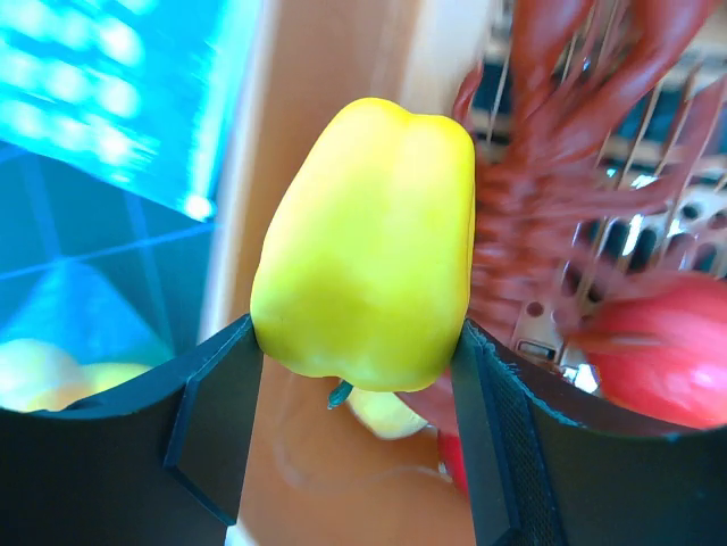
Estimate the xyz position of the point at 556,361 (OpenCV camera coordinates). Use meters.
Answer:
(0.102, 0.047, 0.237)

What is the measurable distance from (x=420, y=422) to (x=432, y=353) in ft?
0.51

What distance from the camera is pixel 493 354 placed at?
106mm

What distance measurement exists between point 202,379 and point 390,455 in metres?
0.21

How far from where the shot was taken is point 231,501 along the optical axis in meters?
0.11

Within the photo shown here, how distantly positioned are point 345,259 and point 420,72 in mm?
203

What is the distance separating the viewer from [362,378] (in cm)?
12.2

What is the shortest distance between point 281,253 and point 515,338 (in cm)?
17.1

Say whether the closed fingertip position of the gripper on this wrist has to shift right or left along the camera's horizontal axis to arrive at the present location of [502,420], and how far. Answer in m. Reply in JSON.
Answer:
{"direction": "right", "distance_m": 0.032}

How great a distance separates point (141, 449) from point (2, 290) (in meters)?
0.50

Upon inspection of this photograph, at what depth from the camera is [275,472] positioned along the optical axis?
0.700 feet

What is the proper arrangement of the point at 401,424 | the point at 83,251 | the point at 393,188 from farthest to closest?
the point at 83,251, the point at 401,424, the point at 393,188

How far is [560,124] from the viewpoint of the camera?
0.23 m

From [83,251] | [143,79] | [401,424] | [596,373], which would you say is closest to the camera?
[596,373]

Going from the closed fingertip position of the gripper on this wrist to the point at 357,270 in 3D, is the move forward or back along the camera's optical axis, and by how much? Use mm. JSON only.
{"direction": "back", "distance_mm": 30}

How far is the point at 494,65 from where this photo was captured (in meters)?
0.27

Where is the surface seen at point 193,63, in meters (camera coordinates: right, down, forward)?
(-0.131, -0.159, 0.336)

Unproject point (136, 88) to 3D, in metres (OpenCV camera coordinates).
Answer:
(-0.182, -0.146, 0.350)

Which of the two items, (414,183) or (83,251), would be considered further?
(83,251)

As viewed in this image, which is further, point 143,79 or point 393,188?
point 143,79

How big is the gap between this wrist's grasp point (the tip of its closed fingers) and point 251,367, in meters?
0.04

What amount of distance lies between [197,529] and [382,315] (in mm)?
63

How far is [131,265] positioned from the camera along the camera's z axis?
38.9 cm

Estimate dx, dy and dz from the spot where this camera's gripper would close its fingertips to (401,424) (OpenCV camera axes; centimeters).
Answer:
(2.4, 7.0, 10.6)

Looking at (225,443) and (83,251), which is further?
(83,251)

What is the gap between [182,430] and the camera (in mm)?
78

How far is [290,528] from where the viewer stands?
0.660ft
